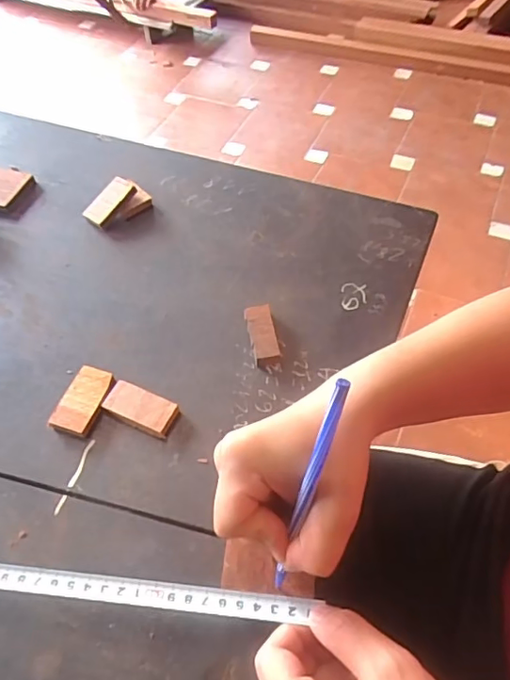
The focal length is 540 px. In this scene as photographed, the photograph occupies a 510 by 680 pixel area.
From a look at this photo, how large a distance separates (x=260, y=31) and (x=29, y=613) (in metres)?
2.809

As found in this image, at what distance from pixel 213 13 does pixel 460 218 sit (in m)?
1.624

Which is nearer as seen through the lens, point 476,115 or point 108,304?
point 108,304

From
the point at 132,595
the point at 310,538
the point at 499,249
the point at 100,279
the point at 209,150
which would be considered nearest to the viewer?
the point at 310,538

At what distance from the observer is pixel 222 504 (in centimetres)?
28.4

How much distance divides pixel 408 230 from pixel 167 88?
240.6 centimetres

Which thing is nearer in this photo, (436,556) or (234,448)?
(234,448)

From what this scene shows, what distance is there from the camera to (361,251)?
51.0 cm

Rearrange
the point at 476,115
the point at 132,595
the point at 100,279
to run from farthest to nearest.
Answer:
the point at 476,115 > the point at 100,279 > the point at 132,595

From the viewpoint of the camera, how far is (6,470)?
394mm

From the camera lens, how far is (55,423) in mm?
408

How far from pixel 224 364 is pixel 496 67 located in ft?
7.704

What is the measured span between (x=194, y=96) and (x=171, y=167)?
1.995 meters

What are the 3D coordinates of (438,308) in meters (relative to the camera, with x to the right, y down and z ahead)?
(0.533, -0.092, 1.560)

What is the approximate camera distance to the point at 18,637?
33.0cm

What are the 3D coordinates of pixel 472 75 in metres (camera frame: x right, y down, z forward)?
(0.898, -1.088, 2.210)

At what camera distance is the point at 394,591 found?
0.450 m

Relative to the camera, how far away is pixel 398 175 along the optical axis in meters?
2.063

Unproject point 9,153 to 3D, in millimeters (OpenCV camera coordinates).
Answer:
(-289, -220, 632)

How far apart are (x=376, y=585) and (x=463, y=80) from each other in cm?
227.9

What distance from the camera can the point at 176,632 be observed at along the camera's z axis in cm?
32.8

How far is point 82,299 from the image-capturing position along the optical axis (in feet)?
1.612

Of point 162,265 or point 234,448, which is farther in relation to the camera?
point 162,265
